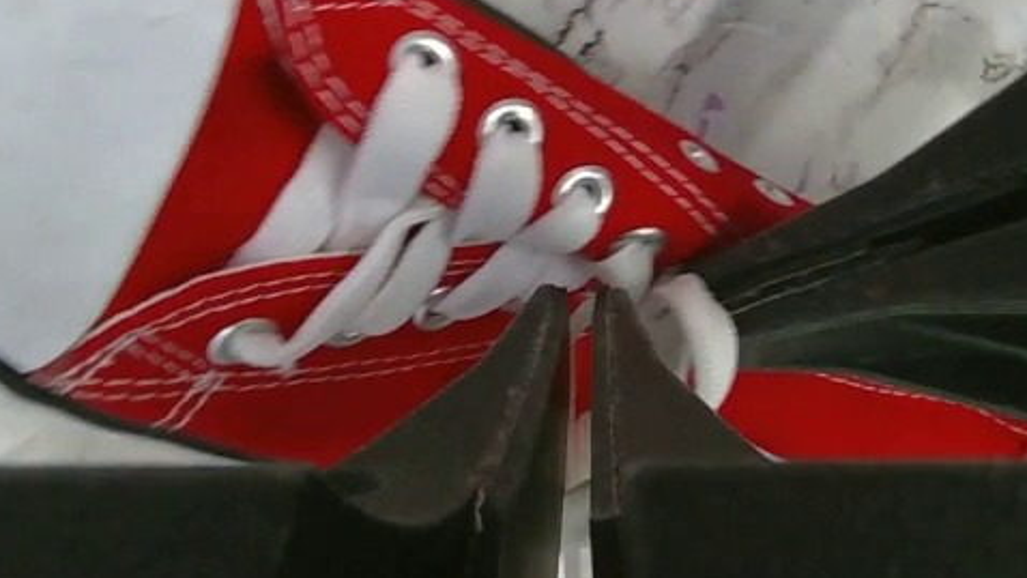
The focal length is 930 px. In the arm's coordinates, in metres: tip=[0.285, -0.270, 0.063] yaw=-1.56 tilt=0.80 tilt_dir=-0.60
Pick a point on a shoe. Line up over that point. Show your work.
Shoe: at (140, 129)
Spot straight below the gripper: (467, 232)
Error right in the image: about -0.060 m
Error up in the image: about 0.034 m
Image right, in the arm's axes = (cos(yaw), sin(yaw)) = (cos(-1.56), sin(-1.56)) = (0.011, -1.000)
Image up, in the arm's axes = (-sin(yaw), cos(yaw)) = (1.000, 0.011)
Move = error right * image right + error up * image up = -0.060 * (0.011, -1.000) + 0.034 * (1.000, 0.011) = (0.033, 0.060) m
Target = tip + move = (0.285, -0.270) + (0.033, 0.060) = (0.318, -0.210) m
Distance to move = sqrt(0.033^2 + 0.060^2) = 0.068 m
Lined up to begin with (within 0.02 m)? 0.068 >= 0.02, so no
